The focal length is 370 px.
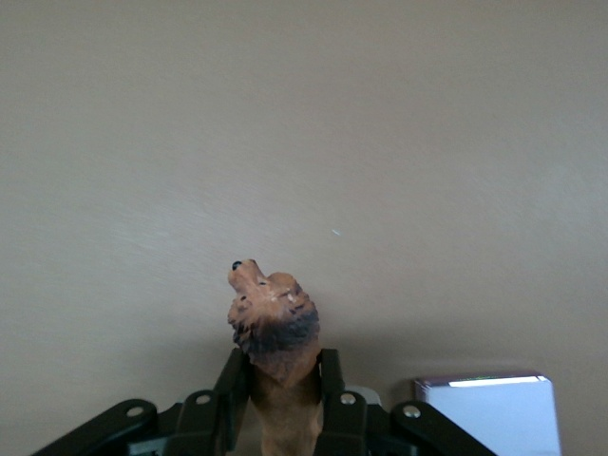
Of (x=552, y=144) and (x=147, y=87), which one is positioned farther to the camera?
(x=552, y=144)

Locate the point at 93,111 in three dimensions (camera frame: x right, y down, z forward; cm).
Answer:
(-12.1, -6.8, 20.6)

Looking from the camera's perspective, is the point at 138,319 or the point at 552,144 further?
the point at 552,144

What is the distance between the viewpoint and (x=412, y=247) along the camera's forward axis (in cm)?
21.4

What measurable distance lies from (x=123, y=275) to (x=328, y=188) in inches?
4.80

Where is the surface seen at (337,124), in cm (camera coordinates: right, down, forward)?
(1.8, -6.4, 22.0)

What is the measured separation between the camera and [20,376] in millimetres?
182

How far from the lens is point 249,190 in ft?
0.688

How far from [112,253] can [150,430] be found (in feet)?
0.380

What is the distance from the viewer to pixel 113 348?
18.9 cm

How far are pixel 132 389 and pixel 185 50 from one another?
192mm

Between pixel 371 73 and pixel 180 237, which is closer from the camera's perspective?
pixel 180 237

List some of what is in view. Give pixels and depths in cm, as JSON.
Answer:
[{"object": "lion statue", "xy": [275, 333], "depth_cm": 12.8}]

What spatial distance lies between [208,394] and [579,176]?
0.252m

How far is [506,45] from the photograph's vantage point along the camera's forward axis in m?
0.242

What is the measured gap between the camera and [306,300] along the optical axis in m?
0.137

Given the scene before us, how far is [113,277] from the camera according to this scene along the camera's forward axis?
0.194 m

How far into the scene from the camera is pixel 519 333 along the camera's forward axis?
0.700ft
